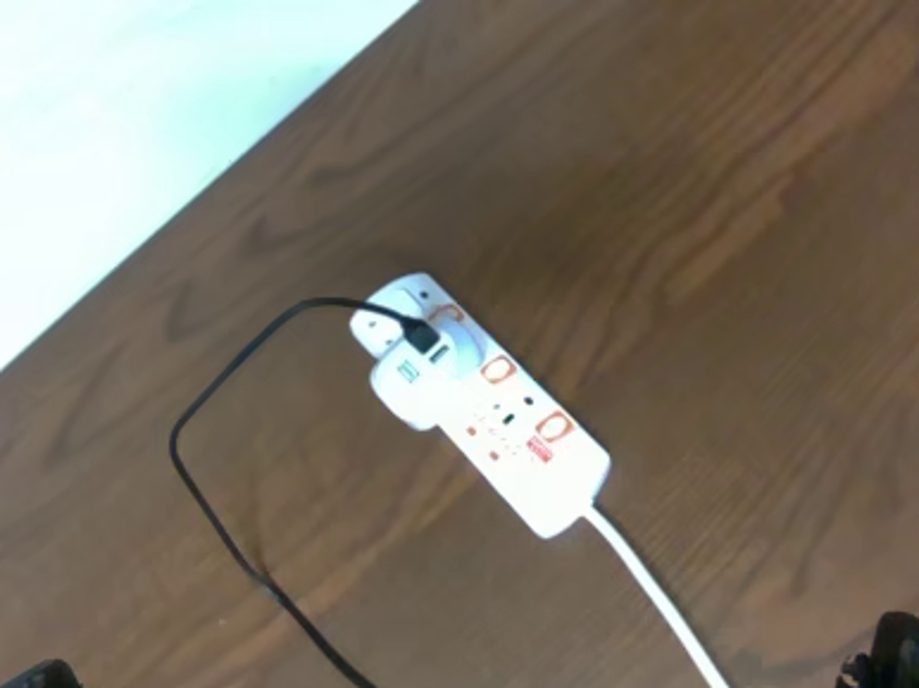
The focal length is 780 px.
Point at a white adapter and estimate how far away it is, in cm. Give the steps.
Position in the image: (460, 389)
Opposite edges: (448, 434), (517, 365)
Size in the image = √((517 − 448)² + (434 − 365)²) = 98 px
Actual size ≈ 6.3 cm
Distance = focal length × actual size / size in the image = 780 × 6.3 / 98 = 50.1 cm
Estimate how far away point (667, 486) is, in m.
0.475
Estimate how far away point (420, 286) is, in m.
0.535
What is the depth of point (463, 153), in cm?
59.3
